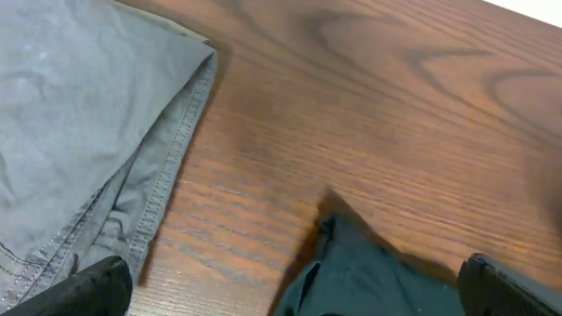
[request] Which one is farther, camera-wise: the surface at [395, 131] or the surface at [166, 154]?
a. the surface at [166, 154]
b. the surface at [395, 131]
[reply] b. the surface at [395, 131]
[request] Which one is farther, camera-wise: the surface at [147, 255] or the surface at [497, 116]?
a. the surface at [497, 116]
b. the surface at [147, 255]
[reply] a. the surface at [497, 116]
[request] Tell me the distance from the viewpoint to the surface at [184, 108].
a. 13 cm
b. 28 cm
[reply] b. 28 cm
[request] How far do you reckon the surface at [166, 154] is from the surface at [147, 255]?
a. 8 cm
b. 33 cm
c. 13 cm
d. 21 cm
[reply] a. 8 cm
